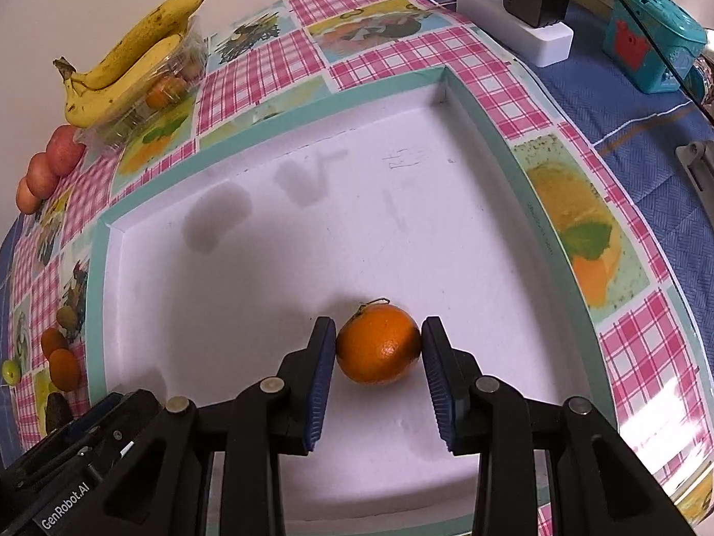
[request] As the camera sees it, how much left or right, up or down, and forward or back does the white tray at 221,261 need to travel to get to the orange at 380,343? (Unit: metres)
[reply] 0.096 to the right, 0.026 down and 0.064 back
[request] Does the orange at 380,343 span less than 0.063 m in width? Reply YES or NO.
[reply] YES
